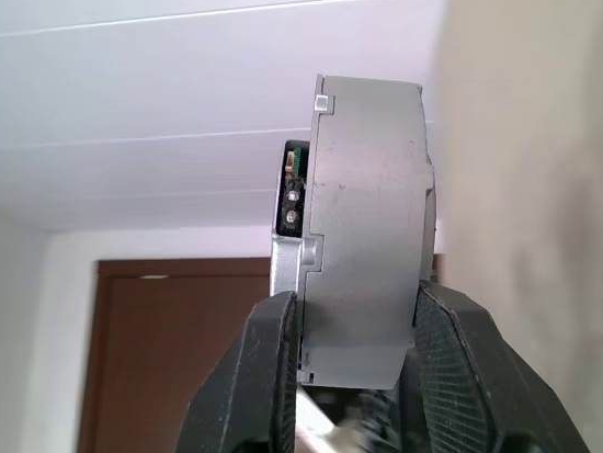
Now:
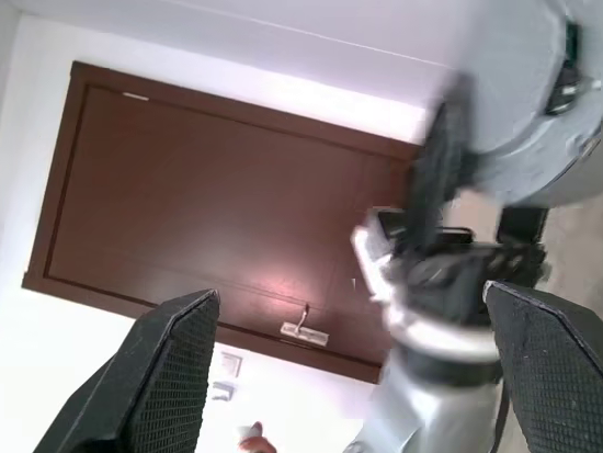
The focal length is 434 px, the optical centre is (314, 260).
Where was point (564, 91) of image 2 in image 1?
moved
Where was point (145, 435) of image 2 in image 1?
on the gripper
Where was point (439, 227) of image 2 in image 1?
moved
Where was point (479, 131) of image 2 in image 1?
moved
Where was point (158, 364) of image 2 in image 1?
on the gripper
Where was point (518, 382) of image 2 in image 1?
on the gripper
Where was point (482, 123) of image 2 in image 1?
moved
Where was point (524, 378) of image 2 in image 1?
on the gripper
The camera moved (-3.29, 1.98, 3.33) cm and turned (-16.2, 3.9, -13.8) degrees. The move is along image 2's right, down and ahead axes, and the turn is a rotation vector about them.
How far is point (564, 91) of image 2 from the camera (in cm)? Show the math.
Match in image 1: it moved, so can't triangulate
Estimated depth ≈ 11.8 cm
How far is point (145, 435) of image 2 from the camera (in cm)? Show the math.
Match in image 1: it moves with the camera, so can't triangulate
Estimated depth ≈ 6.3 cm
